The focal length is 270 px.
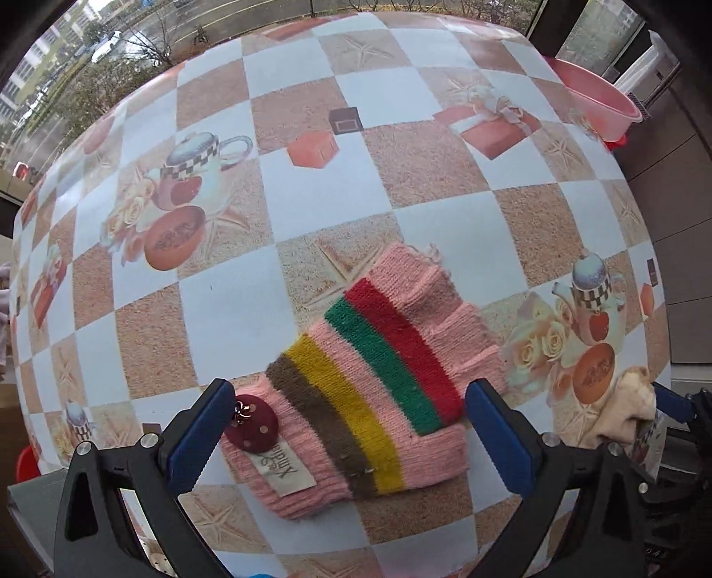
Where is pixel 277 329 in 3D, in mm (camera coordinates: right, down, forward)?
(-37, 13, 136)

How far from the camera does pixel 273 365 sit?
5.09 inches

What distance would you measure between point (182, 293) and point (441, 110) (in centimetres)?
20.7

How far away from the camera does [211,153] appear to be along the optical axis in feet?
0.488

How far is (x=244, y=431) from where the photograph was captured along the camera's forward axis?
120 millimetres

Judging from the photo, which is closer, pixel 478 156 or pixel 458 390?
pixel 458 390

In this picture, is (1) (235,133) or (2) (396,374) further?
(1) (235,133)

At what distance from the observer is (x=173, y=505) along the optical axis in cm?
4.1

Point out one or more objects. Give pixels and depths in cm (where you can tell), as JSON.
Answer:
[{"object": "grey box", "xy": [26, 494]}, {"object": "sock", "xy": [628, 408]}, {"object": "pink knit glove", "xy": [369, 391], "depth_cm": 12.4}]

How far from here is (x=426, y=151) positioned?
144 mm

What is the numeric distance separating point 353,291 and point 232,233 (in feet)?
0.254

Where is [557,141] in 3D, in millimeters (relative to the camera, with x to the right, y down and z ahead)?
(171, -133, 144)

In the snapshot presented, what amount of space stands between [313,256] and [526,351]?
0.131 metres

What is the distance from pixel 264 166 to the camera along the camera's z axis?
5.75 inches

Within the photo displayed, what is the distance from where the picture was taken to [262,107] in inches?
5.92

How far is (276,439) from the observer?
122 mm

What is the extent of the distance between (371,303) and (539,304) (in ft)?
0.334
